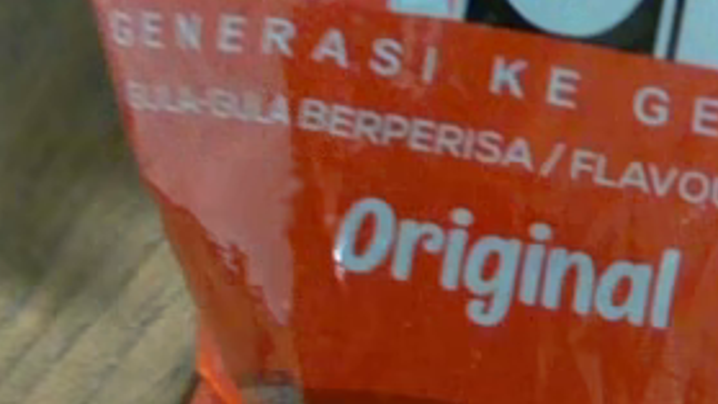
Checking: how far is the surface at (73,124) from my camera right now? Close to 12.4 cm.
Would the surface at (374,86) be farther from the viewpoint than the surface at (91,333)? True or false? False
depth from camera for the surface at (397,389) It's 7.7 cm away.
